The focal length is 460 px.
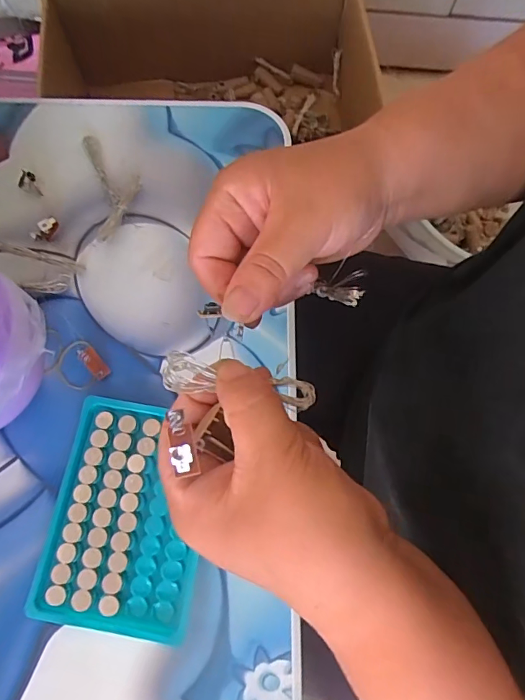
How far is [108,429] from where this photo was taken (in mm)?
304

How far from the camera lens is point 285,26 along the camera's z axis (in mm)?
642

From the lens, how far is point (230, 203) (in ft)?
0.701

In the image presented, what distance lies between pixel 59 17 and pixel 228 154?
416 mm

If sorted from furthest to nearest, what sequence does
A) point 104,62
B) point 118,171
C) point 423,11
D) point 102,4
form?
point 423,11 > point 104,62 > point 102,4 > point 118,171

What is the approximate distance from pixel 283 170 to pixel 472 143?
105 mm

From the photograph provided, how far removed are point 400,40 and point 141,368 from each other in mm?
1042

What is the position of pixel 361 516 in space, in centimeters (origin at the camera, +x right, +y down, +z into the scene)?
(3.6, 6.1, 17.0)

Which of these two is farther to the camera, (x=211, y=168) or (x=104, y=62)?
(x=104, y=62)

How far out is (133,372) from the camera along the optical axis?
0.322 metres

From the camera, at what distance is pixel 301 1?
61.7 cm

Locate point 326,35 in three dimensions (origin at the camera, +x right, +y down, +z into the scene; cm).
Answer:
(9.2, -45.2, 66.6)

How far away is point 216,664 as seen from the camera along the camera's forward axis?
269 millimetres

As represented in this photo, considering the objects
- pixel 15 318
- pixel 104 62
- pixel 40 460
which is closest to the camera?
pixel 15 318

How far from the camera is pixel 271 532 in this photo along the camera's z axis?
0.552ft

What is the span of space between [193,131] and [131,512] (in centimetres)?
29.9

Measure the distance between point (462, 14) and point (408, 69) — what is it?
14.4 cm

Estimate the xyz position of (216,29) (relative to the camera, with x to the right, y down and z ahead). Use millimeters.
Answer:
(-62, -438, 634)

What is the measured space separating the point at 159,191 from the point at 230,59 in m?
0.444

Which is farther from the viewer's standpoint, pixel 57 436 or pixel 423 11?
pixel 423 11

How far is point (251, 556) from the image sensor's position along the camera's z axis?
173mm

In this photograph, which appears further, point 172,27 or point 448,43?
point 448,43

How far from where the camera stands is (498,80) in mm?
244
